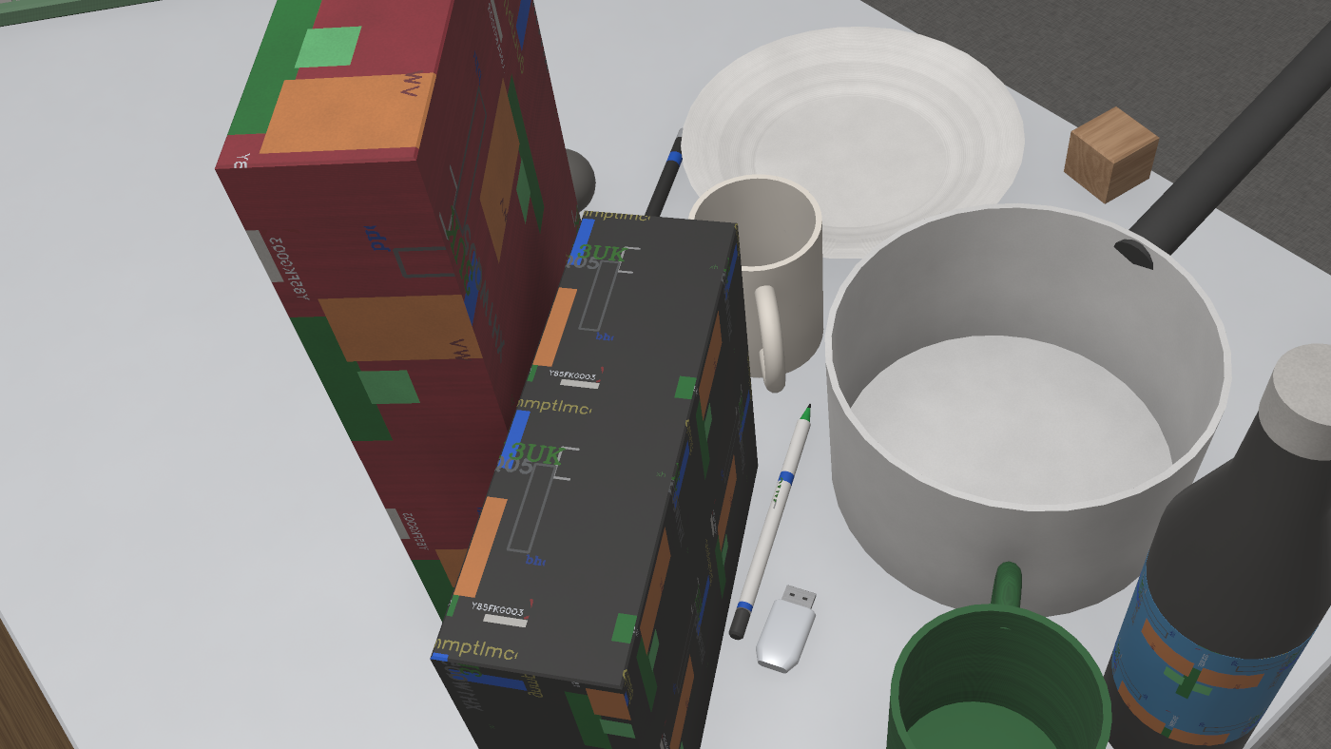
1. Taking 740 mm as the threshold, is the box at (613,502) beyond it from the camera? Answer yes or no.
no
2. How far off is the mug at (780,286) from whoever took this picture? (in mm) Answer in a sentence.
It's 640 mm away.
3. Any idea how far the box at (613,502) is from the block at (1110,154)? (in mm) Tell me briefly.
Somewhere around 411 mm.
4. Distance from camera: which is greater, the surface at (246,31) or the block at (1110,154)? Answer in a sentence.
The surface at (246,31) is the more distant one.
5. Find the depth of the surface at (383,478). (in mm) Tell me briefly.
About 510 mm.
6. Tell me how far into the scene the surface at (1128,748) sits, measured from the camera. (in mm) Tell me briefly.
543 mm or so.
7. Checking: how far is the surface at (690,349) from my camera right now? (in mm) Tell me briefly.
Roughly 487 mm.
